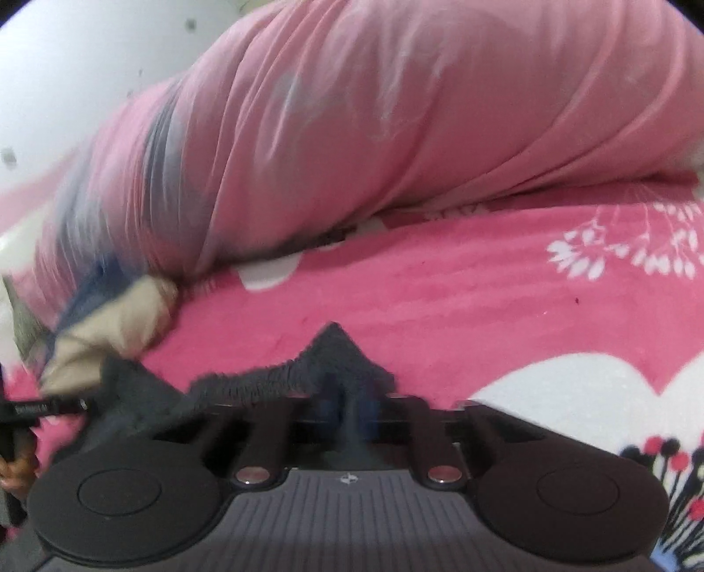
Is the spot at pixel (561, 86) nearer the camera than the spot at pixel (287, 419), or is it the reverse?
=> The spot at pixel (287, 419)
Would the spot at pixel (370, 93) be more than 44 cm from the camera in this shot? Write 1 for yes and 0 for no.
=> 0
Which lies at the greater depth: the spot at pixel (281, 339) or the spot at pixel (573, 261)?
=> The spot at pixel (281, 339)
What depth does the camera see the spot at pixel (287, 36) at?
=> 18.4 cm
